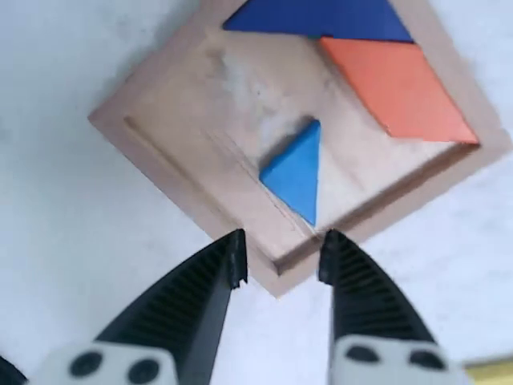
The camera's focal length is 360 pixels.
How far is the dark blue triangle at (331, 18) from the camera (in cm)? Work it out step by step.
Physical span ≈ 6.5 cm
Edges: (233, 14), (400, 21)
Apparent span = √((400 − 233)² + (21 − 14)²) = 167 px
Distance from the camera = focal length × physical span / apparent span = 360 × 6.5 / 167 = 14.0 cm
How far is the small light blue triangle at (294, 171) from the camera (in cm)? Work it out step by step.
Physical span ≈ 2.6 cm
Edges: (261, 170), (317, 173)
Apparent span = √((317 − 261)² + (173 − 170)²) = 56 px
Distance from the camera = focal length × physical span / apparent span = 360 × 2.6 / 56 = 16.7 cm
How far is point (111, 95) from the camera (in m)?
0.16
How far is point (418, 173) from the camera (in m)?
0.17
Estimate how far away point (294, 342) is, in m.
0.22
